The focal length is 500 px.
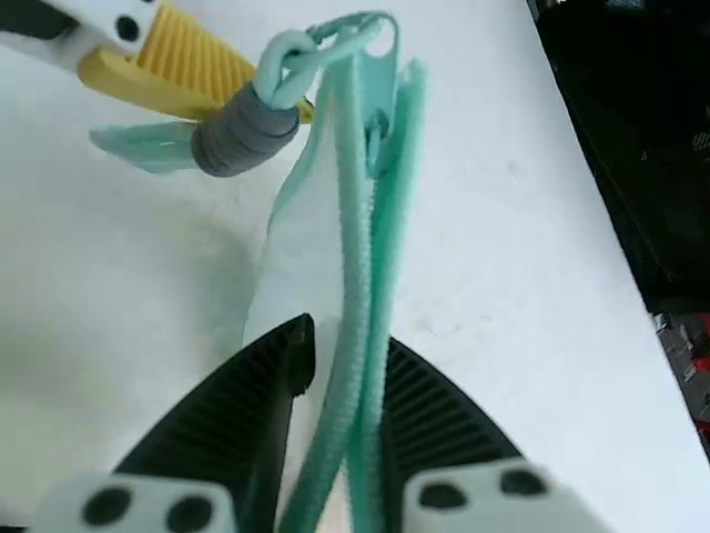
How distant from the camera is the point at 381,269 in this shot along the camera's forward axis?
0.126 m

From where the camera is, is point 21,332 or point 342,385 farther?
point 21,332

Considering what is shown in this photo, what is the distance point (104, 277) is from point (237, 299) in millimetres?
74

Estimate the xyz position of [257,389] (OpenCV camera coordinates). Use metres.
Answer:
(-0.023, 0.026, 0.105)

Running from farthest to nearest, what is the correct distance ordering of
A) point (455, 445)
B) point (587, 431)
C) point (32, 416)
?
1. point (587, 431)
2. point (32, 416)
3. point (455, 445)

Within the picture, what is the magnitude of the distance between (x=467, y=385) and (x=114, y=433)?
0.242 m

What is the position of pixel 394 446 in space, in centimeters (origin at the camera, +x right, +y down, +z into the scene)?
(0.5, 3.4, 9.4)

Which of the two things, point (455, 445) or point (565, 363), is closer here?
point (455, 445)

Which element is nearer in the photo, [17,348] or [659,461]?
[17,348]

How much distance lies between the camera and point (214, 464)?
0.085m

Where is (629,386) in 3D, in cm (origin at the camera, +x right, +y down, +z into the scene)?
(24.7, 11.3, 47.2)

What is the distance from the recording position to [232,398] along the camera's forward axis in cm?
10.2

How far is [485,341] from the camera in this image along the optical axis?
39.9 centimetres

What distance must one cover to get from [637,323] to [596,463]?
0.474ft

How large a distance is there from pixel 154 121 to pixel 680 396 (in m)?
0.539

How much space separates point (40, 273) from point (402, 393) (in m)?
0.236

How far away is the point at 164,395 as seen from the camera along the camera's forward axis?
0.281 m

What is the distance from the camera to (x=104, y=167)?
287 mm

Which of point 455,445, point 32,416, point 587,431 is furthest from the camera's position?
point 587,431

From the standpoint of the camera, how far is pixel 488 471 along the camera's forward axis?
0.082 m

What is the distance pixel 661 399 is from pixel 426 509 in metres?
0.510

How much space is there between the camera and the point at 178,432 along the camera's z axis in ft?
0.302

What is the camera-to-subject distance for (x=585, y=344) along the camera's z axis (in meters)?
0.453
